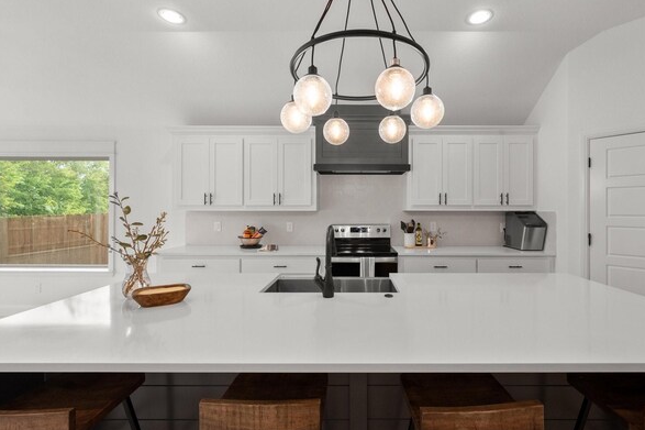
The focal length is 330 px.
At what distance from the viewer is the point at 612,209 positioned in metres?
2.85

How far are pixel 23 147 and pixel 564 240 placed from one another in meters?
5.94

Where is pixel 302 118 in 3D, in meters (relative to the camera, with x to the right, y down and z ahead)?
(-0.10, -0.50, 1.71)

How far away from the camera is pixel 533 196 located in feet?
11.6

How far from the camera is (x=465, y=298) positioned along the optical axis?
1638 millimetres

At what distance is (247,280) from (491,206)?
280cm

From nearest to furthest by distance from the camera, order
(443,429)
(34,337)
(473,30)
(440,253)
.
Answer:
(443,429), (34,337), (473,30), (440,253)

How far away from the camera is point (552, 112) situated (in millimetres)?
3302

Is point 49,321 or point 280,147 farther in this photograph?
point 280,147

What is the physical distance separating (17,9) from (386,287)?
141 inches

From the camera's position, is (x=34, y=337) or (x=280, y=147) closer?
(x=34, y=337)

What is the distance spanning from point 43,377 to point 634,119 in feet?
13.9

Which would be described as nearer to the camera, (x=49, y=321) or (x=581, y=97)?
(x=49, y=321)

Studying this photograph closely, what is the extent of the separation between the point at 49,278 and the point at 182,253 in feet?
6.60

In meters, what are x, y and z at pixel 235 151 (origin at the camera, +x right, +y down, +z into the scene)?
(-0.93, -0.69, 3.62)

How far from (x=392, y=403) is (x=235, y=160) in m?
2.85

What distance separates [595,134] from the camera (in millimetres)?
2899

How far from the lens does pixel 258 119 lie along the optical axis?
12.6ft

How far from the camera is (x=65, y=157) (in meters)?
4.08

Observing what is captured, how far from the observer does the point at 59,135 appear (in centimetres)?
398

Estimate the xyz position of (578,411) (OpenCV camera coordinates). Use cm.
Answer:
(118, 91, 151)

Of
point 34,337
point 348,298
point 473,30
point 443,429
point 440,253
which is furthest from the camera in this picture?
point 440,253

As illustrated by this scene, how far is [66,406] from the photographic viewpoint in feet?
4.08
